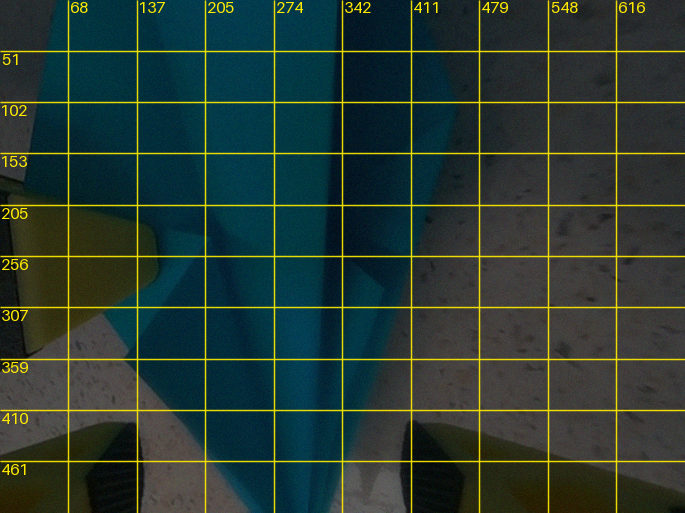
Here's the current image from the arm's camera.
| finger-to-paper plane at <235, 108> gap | 7.4 cm |
